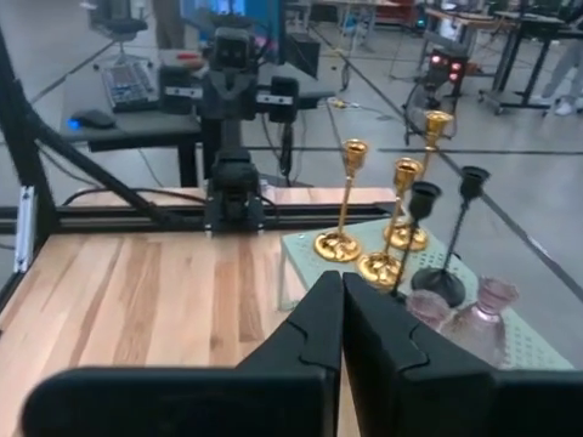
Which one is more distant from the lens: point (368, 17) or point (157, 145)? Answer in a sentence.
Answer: My answer is point (368, 17).
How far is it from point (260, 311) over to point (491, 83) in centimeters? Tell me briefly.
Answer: roughly 521.0 cm
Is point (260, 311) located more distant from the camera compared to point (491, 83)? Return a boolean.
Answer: False
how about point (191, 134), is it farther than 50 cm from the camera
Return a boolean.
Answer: True
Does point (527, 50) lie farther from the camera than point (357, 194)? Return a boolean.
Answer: True
